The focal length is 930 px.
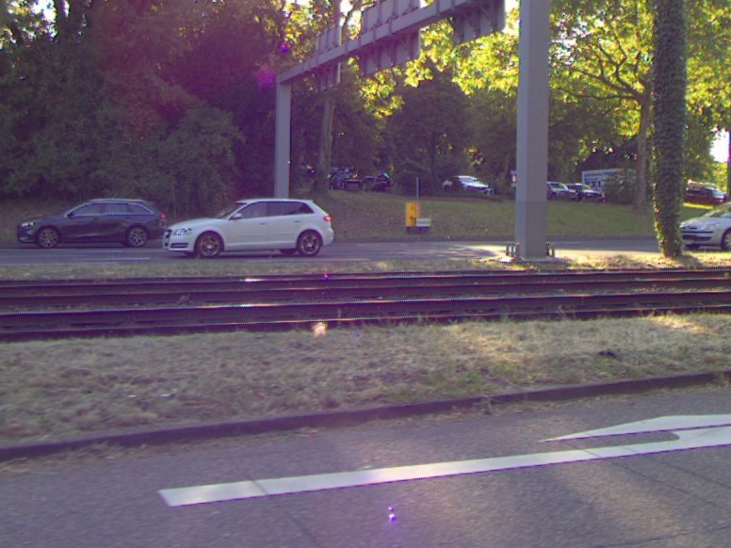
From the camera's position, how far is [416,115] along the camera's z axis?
61.7 m

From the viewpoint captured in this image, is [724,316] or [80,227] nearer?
[724,316]

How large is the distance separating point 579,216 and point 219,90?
1652cm

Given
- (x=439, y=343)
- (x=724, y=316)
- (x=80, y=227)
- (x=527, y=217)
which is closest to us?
(x=439, y=343)

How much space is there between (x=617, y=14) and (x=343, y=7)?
11.5 m

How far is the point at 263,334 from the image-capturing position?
7344 mm

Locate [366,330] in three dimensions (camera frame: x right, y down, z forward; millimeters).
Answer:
(-4, 439, 7667)

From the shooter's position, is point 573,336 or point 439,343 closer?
point 439,343

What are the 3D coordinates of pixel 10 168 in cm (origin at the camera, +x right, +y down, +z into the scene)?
(-1256, -357, 3188)

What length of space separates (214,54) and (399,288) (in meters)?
28.8

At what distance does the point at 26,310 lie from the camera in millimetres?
10018

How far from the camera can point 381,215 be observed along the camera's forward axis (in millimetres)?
36782

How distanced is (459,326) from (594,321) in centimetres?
122

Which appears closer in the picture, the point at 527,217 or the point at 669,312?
the point at 669,312

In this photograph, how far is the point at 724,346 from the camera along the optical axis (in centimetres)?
798

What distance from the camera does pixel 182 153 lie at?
1378 inches

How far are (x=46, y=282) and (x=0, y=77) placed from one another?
79.8ft

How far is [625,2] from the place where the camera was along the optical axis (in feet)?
137

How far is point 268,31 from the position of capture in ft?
150

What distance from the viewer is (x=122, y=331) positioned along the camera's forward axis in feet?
23.9

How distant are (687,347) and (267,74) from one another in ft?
111

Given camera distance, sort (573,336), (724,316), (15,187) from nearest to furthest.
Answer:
(573,336)
(724,316)
(15,187)

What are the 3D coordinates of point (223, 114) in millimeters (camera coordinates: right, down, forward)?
(-5519, -5941, 35236)
